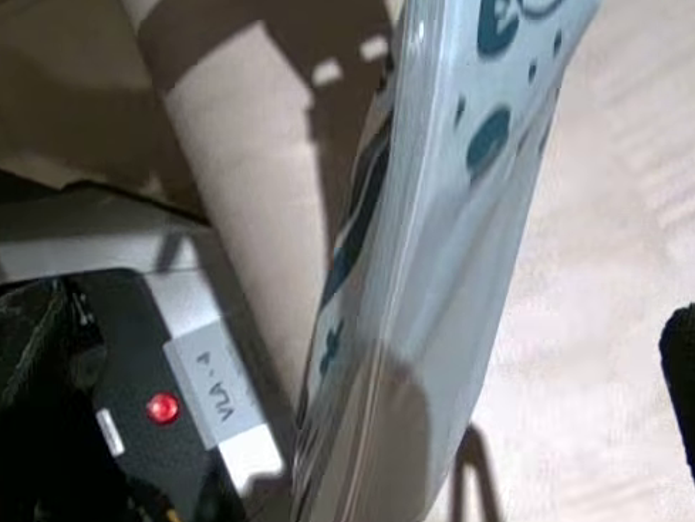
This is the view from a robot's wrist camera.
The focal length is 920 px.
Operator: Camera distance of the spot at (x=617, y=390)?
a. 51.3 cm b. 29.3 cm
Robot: b.
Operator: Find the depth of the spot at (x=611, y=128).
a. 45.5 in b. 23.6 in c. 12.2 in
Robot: c.
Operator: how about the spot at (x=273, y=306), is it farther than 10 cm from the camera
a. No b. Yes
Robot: b.
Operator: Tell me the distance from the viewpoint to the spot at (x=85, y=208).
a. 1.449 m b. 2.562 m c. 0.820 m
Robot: c.
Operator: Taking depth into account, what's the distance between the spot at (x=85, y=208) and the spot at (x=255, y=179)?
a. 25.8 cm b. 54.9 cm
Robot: b.
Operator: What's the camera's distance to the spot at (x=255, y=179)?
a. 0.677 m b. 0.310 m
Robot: b.
